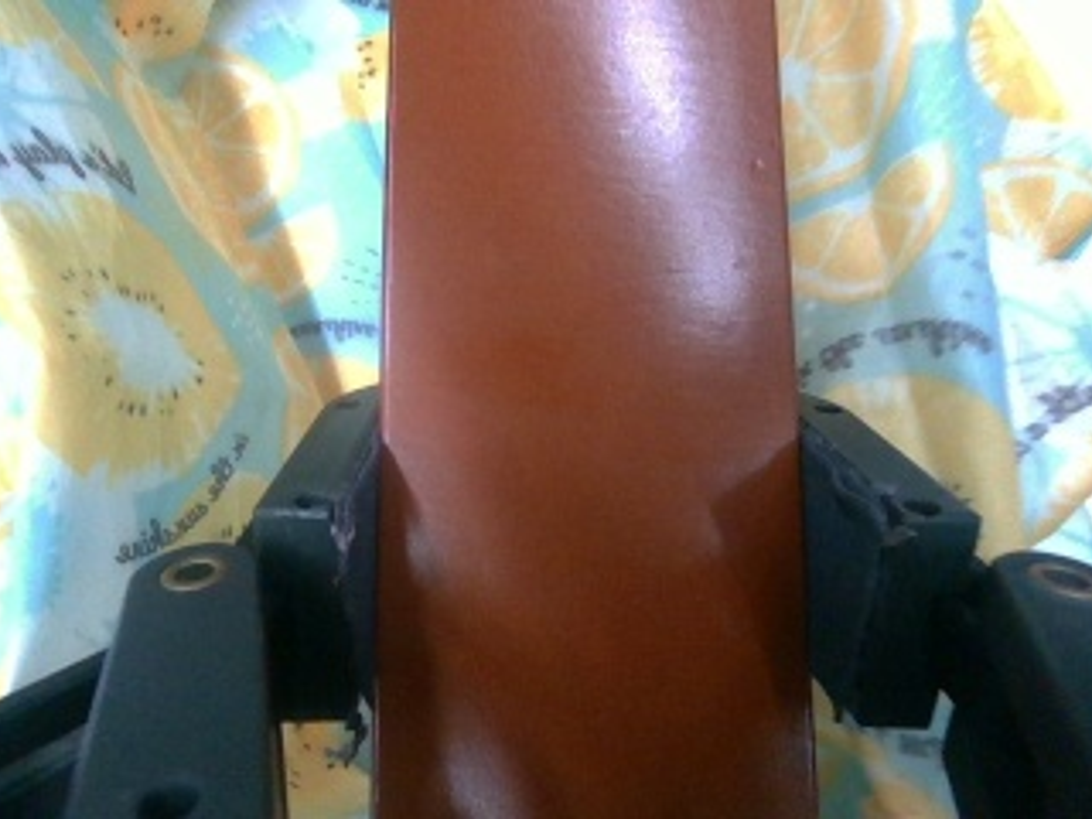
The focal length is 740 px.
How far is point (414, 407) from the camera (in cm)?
8.3
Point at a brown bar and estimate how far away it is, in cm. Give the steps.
Location: (592, 629)
Opposite edges: (383, 409), (793, 409)
Size in pixels = 793 - 383 = 410 px
Actual size ~ 4.6 cm
Depth = focal length * actual size / size in pixels = 740 * 4.6 / 410 = 8.3 cm
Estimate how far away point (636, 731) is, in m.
0.074
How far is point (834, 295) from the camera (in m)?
0.131
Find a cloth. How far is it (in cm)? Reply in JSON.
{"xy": [87, 305], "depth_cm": 10.6}
